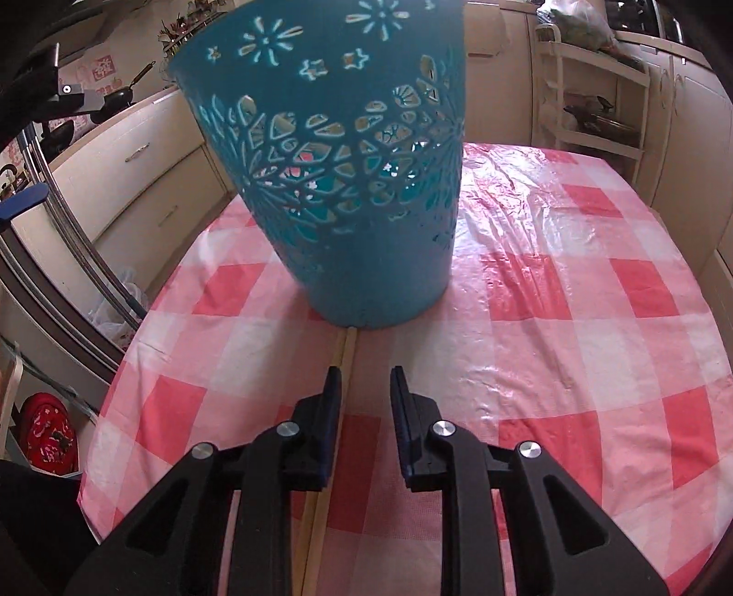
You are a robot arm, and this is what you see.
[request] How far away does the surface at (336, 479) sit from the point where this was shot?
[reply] 110 millimeters
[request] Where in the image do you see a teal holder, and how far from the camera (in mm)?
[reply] (348, 184), 87 millimeters
